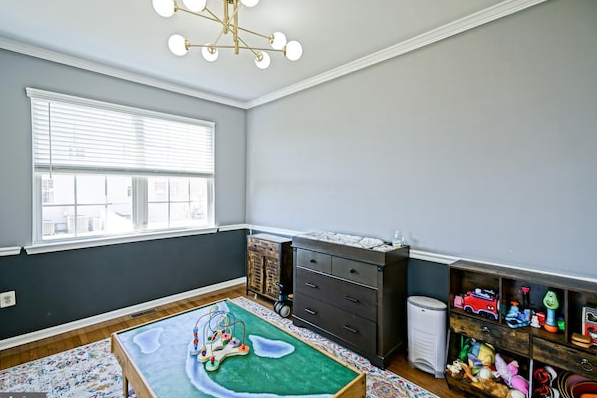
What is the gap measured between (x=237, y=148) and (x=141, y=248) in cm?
186

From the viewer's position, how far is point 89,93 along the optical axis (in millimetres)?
2926

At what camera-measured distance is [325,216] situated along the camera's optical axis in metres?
3.29

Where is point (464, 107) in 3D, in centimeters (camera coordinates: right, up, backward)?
(129, 71, -226)

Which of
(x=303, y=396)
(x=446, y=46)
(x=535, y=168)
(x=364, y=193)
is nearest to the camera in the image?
(x=303, y=396)

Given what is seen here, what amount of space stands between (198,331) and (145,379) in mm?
522

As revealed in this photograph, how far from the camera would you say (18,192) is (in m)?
2.58

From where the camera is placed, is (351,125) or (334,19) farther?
(351,125)

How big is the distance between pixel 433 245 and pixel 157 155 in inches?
124

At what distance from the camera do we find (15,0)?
78.0 inches

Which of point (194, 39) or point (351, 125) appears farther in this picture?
point (351, 125)

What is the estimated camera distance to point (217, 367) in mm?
1612

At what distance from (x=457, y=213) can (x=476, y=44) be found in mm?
1288

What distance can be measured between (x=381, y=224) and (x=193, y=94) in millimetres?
2822

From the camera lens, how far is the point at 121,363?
5.97 ft

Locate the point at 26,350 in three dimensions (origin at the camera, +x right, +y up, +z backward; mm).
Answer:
(-2383, -1328, -2495)

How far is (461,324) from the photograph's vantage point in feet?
6.59

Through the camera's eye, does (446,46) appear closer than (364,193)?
Yes

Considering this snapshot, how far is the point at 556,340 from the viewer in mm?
1637

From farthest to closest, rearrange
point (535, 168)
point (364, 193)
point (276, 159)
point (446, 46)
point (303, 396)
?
point (276, 159), point (364, 193), point (446, 46), point (535, 168), point (303, 396)

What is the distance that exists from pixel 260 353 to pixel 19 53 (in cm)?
327

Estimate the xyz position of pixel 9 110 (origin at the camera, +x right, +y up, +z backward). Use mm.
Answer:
(-2542, 778, -2523)

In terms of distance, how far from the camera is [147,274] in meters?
3.36
